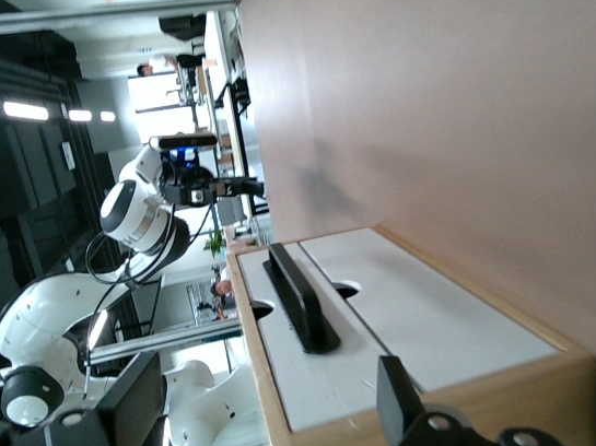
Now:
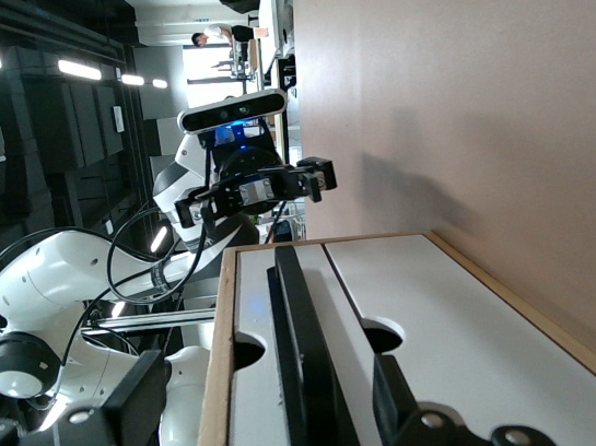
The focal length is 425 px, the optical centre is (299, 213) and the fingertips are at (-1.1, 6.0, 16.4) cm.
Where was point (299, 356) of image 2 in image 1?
[301, 294]
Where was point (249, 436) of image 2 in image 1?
[277, 344]
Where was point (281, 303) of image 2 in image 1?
[280, 278]
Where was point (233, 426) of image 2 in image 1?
[266, 342]
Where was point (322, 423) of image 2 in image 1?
[317, 329]
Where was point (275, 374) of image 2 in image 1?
[283, 317]
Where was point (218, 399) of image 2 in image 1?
[253, 332]
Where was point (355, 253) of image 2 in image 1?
[324, 245]
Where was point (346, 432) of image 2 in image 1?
[329, 331]
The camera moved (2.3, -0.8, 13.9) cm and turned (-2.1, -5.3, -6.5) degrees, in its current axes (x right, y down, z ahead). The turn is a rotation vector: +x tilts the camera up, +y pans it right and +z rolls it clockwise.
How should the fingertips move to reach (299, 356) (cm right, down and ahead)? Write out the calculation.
In image 1: (301, 294)
Lens distortion: small
Corrected for the turn = (301, 294) rotated by (2.1, 5.3, 6.5) degrees = (332, 280)
Parallax in y = 280 - 356 = -76 px
Pixels from centre = 280 - 213 = 67 px
Depth = (focal length * move down - pixels from centre * move ahead) / parallax = (425 * (-0.8) - 67 * 13.9) / (-76) = (-340 - 931.3) / (-76) = -1271.3 / (-76) = 16.7 cm
Right of the camera = (x - centre x) * depth / focal length = (299 - 299) * 16.7 / 425 = 0.0 cm
Down from the camera = (y - centre y) * depth / focal length = (356 - 213) * 16.7 / 425 = 5.6 cm
Offset = (right, down, depth) - fingertips = (0.0, 5.6, 16.7) - (-1.1, 6.0, 16.4) = (1.1, -0.4, 0.3) cm
Between the fingers? yes
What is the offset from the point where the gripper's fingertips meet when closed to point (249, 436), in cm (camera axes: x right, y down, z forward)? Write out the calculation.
In image 1: (277, 344)
Lens distortion: small
Corrected for the turn = (277, 344) rotated by (2.1, 5.3, 6.5) degrees = (303, 326)
Parallax in y = 326 - 436 = -110 px
Pixels from centre = 326 - 213 = 113 px
Depth = (focal length * move down - pixels from centre * move ahead) / parallax = (425 * (-0.8) - 113 * 13.9) / (-110) = (-340 - 1570.7) / (-110) = -1910.7 / (-110) = 17.4 cm
Right of the camera = (x - centre x) * depth / focal length = (249 - 299) * 17.4 / 425 = -2.0 cm
Down from the camera = (y - centre y) * depth / focal length = (436 - 213) * 17.4 / 425 = 9.1 cm
Offset = (right, down, depth) - fingertips = (-2.0, 9.1, 17.4) - (-1.1, 6.0, 16.4) = (-0.9, 3.1, 1.0) cm
Between the fingers? no
